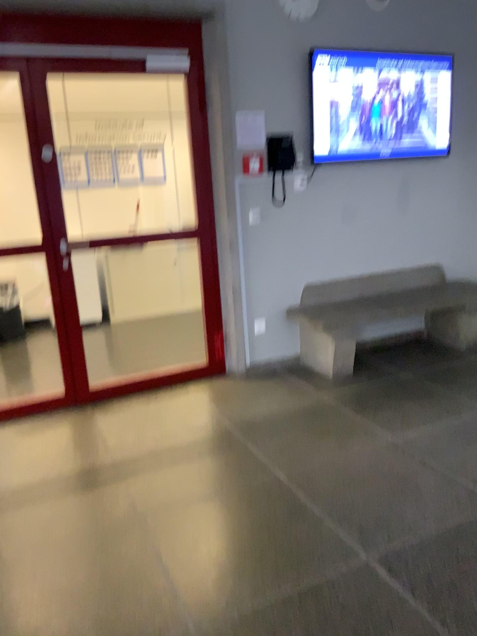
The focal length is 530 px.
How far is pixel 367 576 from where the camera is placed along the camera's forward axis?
1851mm

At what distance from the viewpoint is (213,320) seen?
384 centimetres

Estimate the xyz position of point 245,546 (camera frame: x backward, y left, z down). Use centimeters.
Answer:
(-203, -3, 90)

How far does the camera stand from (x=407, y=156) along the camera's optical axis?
4.08 meters

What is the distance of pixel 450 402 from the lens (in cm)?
317

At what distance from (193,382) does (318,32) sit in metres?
2.57

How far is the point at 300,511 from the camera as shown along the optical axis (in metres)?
2.22

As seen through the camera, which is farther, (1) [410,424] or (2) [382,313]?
(2) [382,313]

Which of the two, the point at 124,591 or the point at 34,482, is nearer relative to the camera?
the point at 124,591

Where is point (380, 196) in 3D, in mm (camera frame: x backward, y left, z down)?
(-4125, -1110, -892)

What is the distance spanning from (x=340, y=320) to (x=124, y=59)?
214 centimetres

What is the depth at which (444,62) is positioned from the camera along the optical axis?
13.2 ft

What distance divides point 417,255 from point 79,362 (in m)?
2.78

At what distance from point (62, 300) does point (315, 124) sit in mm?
2099

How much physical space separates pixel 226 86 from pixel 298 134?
60 cm

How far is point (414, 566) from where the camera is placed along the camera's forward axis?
188 cm

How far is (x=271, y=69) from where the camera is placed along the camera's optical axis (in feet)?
11.7

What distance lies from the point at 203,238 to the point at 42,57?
1462mm

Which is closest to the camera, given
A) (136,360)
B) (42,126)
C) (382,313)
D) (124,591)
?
(124,591)

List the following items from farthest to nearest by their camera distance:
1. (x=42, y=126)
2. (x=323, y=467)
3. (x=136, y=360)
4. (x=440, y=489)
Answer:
(x=136, y=360) > (x=42, y=126) > (x=323, y=467) > (x=440, y=489)

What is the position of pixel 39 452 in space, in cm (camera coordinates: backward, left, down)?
(-285, 106, 76)

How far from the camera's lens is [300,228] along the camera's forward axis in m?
3.89
